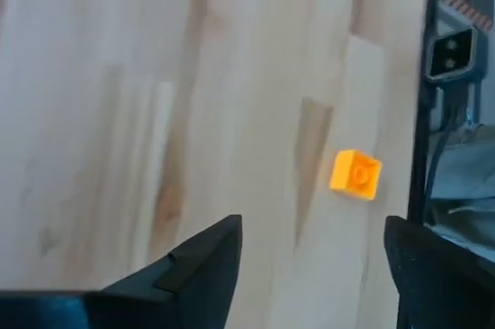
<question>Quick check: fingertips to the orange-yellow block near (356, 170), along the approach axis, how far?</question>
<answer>14.1 centimetres.</answer>
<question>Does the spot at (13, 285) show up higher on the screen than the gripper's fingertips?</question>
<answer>No.</answer>
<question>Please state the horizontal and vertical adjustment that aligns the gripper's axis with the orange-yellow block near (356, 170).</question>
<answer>Right: 4.2 centimetres, down: 2.5 centimetres.</answer>
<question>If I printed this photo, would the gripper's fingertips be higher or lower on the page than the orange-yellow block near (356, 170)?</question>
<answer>Lower.</answer>
